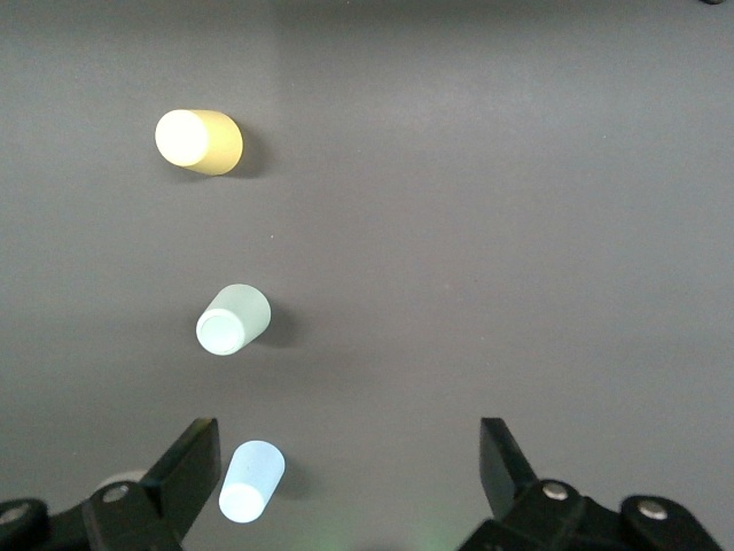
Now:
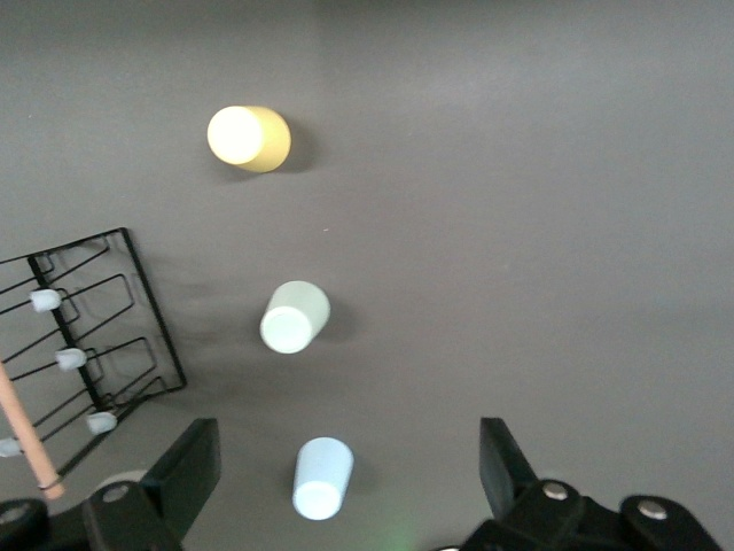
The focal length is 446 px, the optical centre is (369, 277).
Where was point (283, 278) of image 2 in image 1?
[225, 280]
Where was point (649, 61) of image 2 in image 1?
[592, 100]
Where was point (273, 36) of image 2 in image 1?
[232, 43]
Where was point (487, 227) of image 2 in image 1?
[430, 247]
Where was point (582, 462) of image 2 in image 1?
hidden
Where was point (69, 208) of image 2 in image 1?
[18, 193]
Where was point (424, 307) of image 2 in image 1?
[365, 319]
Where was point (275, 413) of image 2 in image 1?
[212, 413]
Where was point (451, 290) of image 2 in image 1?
[391, 305]
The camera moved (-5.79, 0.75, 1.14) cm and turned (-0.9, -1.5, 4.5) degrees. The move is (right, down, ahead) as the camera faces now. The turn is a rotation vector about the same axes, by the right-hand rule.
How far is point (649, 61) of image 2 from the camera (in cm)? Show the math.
Match in image 1: (592, 100)
Lens distortion: small
Without the rotation = (592, 100) rotated by (0.9, 1.5, -4.5) degrees = (593, 72)
Parallax in x = 593 - 649 = -56 px
Pixels from centre = 593 - 369 = 224 px
Depth = (focal length * move right - pixels from centre * move ahead) / parallax = (446 * (-5.79) - 224 * 1.14) / (-56) = (-2582.34 - 255.36) / (-56) = -2837.7 / (-56) = 50.7 cm
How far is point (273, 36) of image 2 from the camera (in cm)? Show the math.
Match in image 1: (232, 43)
Lens distortion: small
Without the rotation = (232, 43) rotated by (0.9, 1.5, -4.5) degrees = (225, 47)
Parallax in x = 225 - 273 = -48 px
Pixels from centre = 225 - 369 = -144 px
Depth = (focal length * move right - pixels from centre * move ahead) / parallax = (446 * (-5.79) - (-144) * 1.14) / (-48) = (-2582.34 - (-164.16)) / (-48) = -2418.18 / (-48) = 50.4 cm
